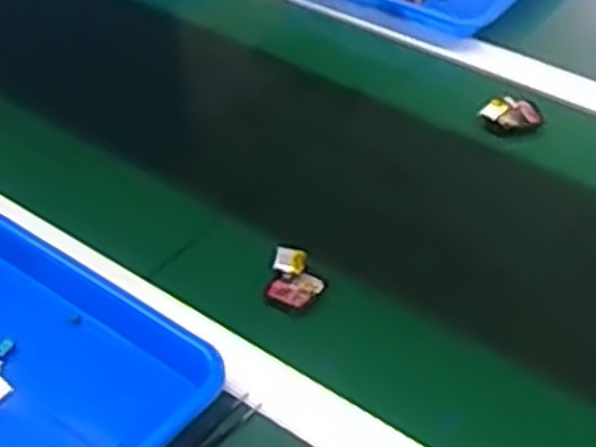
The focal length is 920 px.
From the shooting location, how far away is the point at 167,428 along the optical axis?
0.550 m

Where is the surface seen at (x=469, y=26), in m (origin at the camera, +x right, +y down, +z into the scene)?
(0.165, -0.187, 0.898)

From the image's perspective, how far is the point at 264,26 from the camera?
4.082 feet

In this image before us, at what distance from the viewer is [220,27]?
1.220 metres

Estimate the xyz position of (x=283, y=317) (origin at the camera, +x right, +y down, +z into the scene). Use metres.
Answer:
(-0.010, 0.068, 0.659)

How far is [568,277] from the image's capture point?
1393mm

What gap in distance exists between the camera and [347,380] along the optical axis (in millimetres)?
631

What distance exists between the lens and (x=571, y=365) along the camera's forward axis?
4.624 ft

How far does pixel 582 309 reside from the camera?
54.95 inches

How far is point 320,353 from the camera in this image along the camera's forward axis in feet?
2.109

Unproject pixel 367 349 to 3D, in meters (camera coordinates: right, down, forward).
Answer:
(0.049, 0.088, 0.636)

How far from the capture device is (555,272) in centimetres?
139.8
